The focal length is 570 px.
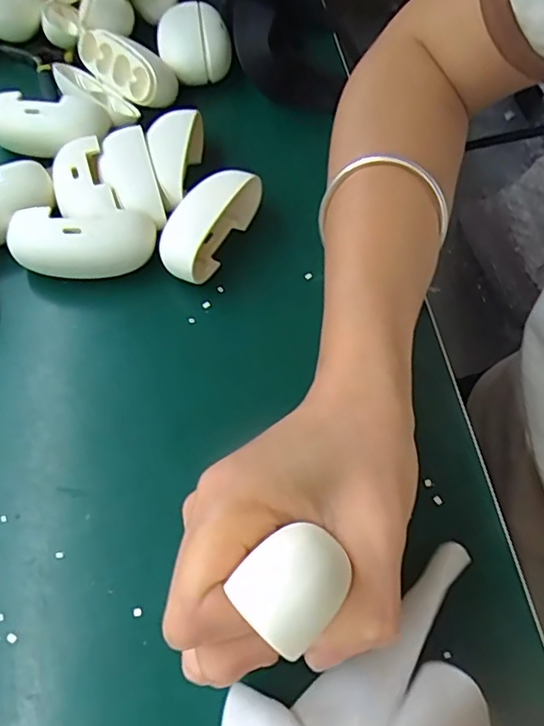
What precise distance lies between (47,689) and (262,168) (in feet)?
0.98

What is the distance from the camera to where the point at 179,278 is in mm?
278

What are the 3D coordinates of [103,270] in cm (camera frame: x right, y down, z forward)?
(-8.1, -4.5, 27.7)

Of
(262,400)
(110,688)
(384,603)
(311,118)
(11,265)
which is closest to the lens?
(384,603)

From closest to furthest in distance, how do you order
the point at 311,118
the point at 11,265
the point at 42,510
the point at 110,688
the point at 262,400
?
the point at 110,688
the point at 42,510
the point at 262,400
the point at 11,265
the point at 311,118

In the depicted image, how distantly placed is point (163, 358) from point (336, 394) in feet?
0.34

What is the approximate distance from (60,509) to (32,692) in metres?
0.06

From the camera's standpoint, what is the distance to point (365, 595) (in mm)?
149

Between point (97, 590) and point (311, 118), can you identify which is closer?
point (97, 590)

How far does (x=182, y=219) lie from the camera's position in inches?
10.97

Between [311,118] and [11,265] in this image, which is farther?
[311,118]

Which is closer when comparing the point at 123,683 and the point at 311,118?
the point at 123,683

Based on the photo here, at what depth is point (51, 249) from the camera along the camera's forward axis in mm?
271

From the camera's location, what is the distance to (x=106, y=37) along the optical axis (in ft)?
1.11

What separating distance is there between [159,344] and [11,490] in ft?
0.29

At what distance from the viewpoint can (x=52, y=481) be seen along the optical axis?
0.766 feet

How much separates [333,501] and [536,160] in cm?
109.5

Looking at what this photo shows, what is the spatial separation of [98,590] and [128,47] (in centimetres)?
29.4

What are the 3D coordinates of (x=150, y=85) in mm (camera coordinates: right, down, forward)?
(-69, -158, 329)

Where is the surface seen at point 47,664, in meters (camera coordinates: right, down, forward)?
(-0.078, 0.105, 0.199)

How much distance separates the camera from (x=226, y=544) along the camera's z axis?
144mm

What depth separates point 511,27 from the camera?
0.768 feet

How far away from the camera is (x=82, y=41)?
34.9cm
